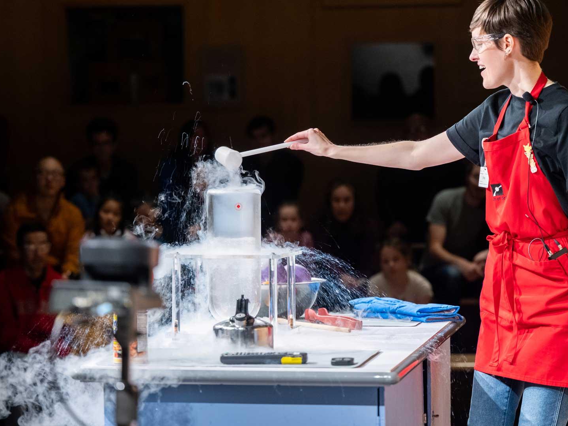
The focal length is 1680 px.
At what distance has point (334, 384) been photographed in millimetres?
3243

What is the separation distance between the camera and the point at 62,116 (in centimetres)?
1320

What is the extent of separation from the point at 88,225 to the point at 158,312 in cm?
497

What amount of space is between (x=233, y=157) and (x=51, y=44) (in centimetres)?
922

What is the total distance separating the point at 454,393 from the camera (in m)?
8.50

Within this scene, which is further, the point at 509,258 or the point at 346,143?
the point at 346,143

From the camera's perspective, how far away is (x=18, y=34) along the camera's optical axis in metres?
13.1

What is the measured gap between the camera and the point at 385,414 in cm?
328

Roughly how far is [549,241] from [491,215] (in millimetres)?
279

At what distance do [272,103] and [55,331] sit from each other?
22.8ft

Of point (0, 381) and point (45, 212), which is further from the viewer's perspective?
point (45, 212)

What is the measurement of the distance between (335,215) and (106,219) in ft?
5.50

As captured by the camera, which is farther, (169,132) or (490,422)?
(169,132)

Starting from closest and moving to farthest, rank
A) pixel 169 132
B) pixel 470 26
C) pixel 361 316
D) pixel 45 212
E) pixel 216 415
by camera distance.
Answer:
pixel 216 415
pixel 470 26
pixel 361 316
pixel 45 212
pixel 169 132

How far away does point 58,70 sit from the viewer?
521 inches

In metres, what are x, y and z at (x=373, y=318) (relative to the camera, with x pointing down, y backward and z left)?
(0.30, -4.83, -0.26)

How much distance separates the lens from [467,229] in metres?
9.67

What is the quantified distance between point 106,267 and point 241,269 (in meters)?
1.58

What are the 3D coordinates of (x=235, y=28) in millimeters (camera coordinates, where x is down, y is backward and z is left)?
(-1428, -13051, 375)

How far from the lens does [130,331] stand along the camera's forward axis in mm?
2539

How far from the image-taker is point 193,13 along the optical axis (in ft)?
43.0

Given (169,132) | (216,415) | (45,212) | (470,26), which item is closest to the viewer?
(216,415)

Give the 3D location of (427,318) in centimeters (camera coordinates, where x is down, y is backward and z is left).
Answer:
(29, -468, -40)
